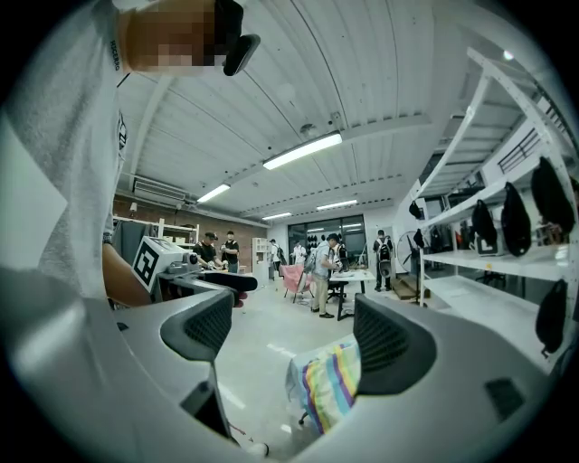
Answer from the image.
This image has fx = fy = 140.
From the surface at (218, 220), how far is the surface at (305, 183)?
roughly 131.1 in
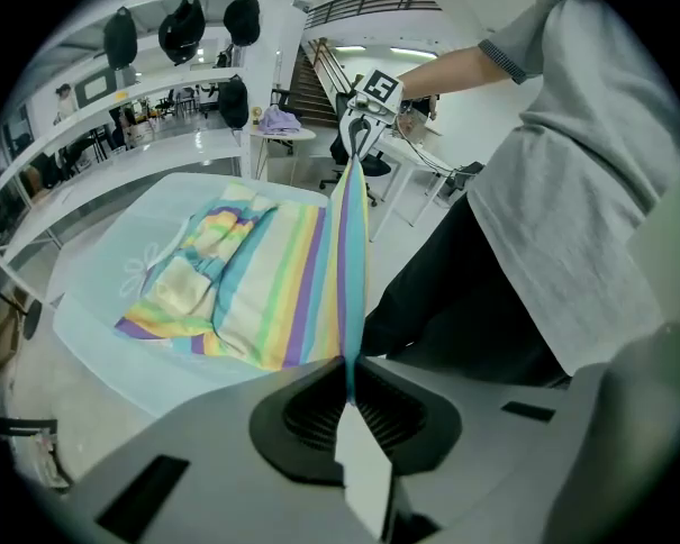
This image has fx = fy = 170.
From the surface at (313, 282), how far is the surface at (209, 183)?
roughly 18.1 in
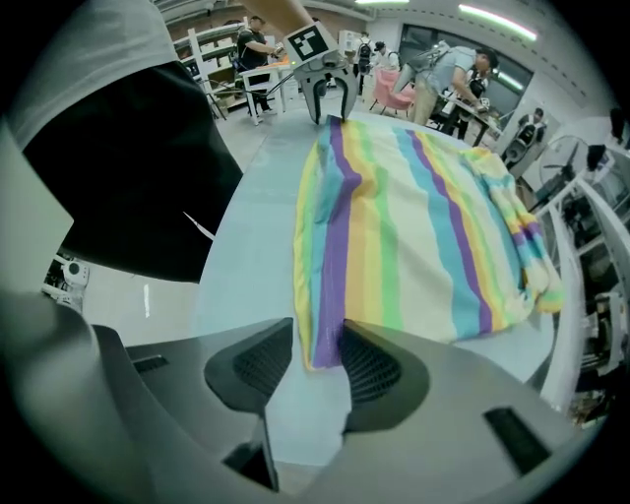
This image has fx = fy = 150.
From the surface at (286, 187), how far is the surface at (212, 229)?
roughly 14.2 in
